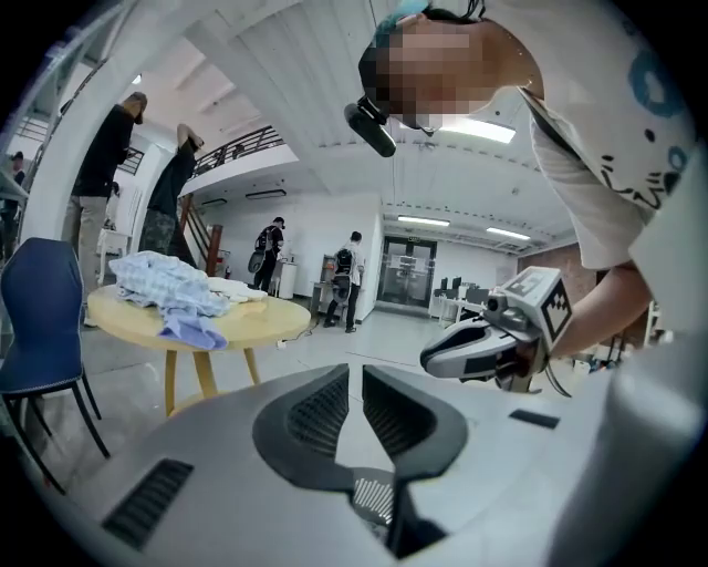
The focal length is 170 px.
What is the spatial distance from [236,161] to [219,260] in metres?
2.867

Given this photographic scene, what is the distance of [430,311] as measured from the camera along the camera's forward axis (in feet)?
14.936

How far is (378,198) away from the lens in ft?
11.204

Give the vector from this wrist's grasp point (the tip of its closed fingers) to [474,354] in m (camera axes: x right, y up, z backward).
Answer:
(0.120, -0.024, -0.036)

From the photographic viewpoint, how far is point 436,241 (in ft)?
14.919

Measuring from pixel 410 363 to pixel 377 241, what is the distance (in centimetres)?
280.4

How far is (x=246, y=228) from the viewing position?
4024mm

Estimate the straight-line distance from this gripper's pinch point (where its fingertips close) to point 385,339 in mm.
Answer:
2629

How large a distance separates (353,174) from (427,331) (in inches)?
139.32

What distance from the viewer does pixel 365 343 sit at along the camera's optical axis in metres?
2.254

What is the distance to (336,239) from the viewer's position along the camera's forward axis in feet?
11.298

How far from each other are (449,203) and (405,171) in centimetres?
143.3

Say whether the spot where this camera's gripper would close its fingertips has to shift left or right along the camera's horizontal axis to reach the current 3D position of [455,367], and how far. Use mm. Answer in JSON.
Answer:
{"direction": "right", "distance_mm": 101}

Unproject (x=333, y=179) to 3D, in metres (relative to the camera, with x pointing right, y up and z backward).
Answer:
(-0.392, 2.063, -3.054)

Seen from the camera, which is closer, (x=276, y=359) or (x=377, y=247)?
(x=276, y=359)

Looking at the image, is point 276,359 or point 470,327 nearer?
point 470,327

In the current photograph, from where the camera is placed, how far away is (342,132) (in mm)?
1905

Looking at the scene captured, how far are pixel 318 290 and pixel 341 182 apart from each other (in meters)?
2.328

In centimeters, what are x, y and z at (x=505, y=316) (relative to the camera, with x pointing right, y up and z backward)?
(18.8, -4.3, -16.2)

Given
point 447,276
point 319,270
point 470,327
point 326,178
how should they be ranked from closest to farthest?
point 470,327 → point 326,178 → point 319,270 → point 447,276

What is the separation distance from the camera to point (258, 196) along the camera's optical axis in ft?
11.123

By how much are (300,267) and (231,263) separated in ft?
7.665

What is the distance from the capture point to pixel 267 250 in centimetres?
286.6

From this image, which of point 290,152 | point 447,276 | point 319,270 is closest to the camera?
point 290,152

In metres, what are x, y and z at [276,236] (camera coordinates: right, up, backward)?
(-1.463, 0.865, -2.951)

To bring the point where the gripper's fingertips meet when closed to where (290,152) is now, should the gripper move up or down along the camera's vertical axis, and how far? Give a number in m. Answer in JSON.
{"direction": "up", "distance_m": 2.295}

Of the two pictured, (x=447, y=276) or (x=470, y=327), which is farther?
(x=447, y=276)
